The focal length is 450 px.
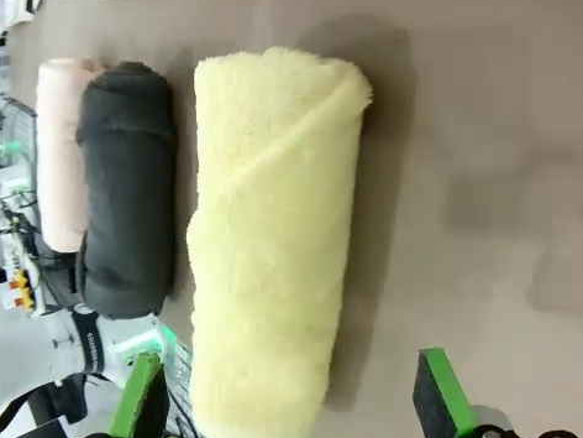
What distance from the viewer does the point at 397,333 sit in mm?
220

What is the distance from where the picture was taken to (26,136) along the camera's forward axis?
1.589 meters

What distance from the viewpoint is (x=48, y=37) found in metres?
0.632

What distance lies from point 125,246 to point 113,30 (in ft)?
0.846

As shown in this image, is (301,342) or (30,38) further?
(30,38)

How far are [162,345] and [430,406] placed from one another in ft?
2.220

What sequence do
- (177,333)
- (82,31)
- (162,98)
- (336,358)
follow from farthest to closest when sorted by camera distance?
(82,31), (177,333), (162,98), (336,358)

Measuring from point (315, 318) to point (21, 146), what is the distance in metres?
1.931

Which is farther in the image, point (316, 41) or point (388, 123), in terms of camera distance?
point (316, 41)

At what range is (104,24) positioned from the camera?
0.446 meters

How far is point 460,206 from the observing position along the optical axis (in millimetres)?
187

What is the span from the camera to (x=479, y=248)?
0.598 ft

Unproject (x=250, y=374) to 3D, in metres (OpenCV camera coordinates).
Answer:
(-0.021, 0.076, 0.211)

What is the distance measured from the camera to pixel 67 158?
0.417 m

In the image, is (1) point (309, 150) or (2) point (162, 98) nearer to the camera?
(1) point (309, 150)

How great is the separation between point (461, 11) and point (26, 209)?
1.790 meters

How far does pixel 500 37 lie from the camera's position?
161 millimetres

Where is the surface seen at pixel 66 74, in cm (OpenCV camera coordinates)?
(-22.3, -14.6, 39.2)

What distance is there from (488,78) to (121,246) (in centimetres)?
27.7

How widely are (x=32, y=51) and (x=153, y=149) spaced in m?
1.563

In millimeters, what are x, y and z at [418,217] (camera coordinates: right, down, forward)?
(59, -1, 204)

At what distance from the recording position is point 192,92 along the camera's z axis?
328 millimetres

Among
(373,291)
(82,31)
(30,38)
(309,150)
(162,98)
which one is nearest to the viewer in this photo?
(309,150)
